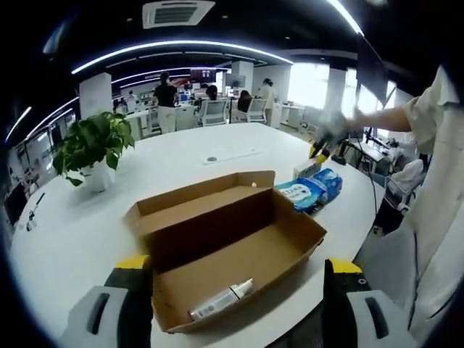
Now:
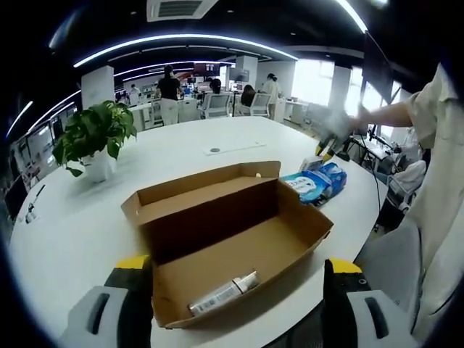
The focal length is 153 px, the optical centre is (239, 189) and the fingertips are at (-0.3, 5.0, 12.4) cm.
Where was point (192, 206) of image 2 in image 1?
[191, 217]
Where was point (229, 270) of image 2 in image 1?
[227, 277]
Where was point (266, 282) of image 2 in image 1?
[261, 289]
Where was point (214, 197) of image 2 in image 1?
[212, 208]
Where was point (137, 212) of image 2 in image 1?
[137, 224]
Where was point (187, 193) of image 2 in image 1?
[186, 204]
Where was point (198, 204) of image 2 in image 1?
[197, 215]
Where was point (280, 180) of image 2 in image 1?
[275, 190]
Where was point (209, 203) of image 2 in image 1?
[207, 214]
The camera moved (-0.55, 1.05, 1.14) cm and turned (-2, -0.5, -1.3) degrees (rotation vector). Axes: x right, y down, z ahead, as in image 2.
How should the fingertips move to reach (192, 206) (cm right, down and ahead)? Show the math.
Same point in image 1: (191, 217)
Lens distortion: small
Without the rotation = (191, 217) rotated by (2, 0.5, 1.3) degrees = (192, 210)
Disparity in y = 210 - 206 = 4 px, too small to triangulate
Depth ≈ 23.7 cm
Right of the camera ≈ -7.5 cm
Down from the camera ≈ 2.8 cm
Offset = (right, down, depth) - fingertips = (-7.5, 2.8, 23.7) - (-0.3, 5.0, 12.4) = (-7.2, -2.2, 11.3) cm
Between the fingers? no
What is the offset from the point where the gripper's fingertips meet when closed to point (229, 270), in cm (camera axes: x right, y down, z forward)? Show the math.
Same point in image 1: (227, 277)
Lens distortion: too large to triangulate
Depth ≈ 23.9 cm
Right of the camera ≈ -1.7 cm
Down from the camera ≈ 14.1 cm
Offset = (right, down, depth) - fingertips = (-1.7, 14.1, 23.9) - (-0.3, 5.0, 12.4) = (-1.4, 9.1, 11.5) cm
Between the fingers? no
